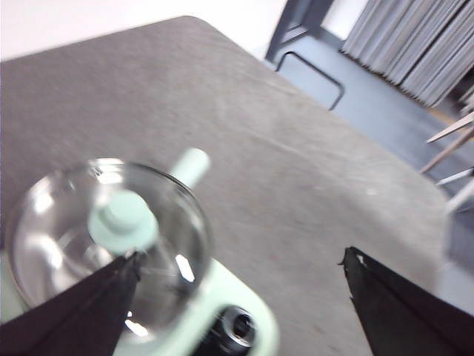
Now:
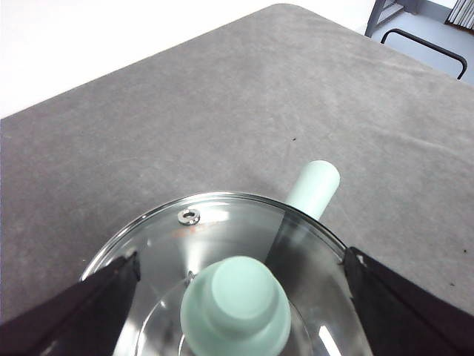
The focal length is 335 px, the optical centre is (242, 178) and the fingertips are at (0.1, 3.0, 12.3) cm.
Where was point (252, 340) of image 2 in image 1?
[129, 235]
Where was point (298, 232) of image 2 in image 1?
[171, 192]
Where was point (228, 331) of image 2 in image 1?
[116, 229]
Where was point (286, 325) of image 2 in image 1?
[151, 231]
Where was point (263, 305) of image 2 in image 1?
[138, 217]
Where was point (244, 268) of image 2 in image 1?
[130, 198]
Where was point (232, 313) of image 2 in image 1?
[119, 219]
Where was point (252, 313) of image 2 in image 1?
[131, 220]
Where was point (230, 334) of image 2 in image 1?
[117, 232]
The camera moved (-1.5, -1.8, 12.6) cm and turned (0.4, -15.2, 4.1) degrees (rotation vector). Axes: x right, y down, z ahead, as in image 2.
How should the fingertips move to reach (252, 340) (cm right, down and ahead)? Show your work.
Match in image 1: (129, 235)
Lens distortion: small
Corrected for the turn = (129, 235) rotated by (-0.4, 15.2, -4.1) degrees = (226, 239)
Parallax in y = 239 - 340 = -101 px
Pixels from centre = 239 - 178 = 61 px
Depth = (focal length × move down - pixels from centre × move ahead) / parallax = (335 × (-1.8) - 61 × 12.6) / (-101) = (-603 - 768.6) / (-101) = -1371.6 / (-101) = 13.6 cm
Right of the camera = (x - centre x) × depth / focal length = (252 - 242) × 13.6 / 335 = 0.4 cm
Down from the camera = (y - centre y) × depth / focal length = (340 - 178) × 13.6 / 335 = 6.6 cm
From the fingertips = (right, down, depth) - fingertips = (0.4, 6.6, 13.6) - (0.1, 3.0, 12.3) = (0.3, 3.6, 1.3) cm
Would closing now pinch that exact spot? no
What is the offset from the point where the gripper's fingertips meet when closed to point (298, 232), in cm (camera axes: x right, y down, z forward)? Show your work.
Match in image 1: (171, 192)
Lens distortion: small
Corrected for the turn = (171, 192) rotated by (-0.4, 15.2, -4.1) degrees = (262, 196)
Parallax in x = 262 - 298 = -36 px
Pixels from centre = 262 - 242 = 20 px
Depth = (focal length × move right - pixels from centre × move ahead) / parallax = (335 × (-1.5) - 20 × 12.6) / (-36) = (-502.5 - 252) / (-36) = -754.5 / (-36) = 21.0 cm
Right of the camera = (x - centre x) × depth / focal length = (298 - 242) × 21.0 / 335 = 3.5 cm
Down from the camera = (y - centre y) × depth / focal length = (232 - 178) × 21.0 / 335 = 3.4 cm
From the fingertips = (right, down, depth) - fingertips = (3.5, 3.4, 21.0) - (0.1, 3.0, 12.3) = (3.4, 0.4, 8.7) cm
Would closing now pinch that exact spot? no
